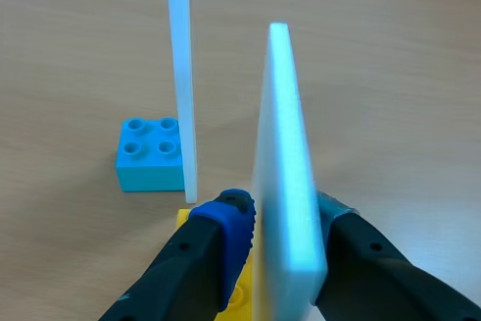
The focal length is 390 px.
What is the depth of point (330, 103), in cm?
24.3
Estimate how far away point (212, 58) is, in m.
0.263
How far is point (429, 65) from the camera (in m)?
0.279
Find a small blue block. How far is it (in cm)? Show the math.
Position in the image: (149, 161)
Edge pixels: (148, 119), (150, 190)
Size in pixels = √((150 − 148)² + (190 − 119)²) = 71 px
True size ≈ 3.3 cm
Depth = focal length × true size / size in pixels = 390 × 3.3 / 71 = 18.1 cm
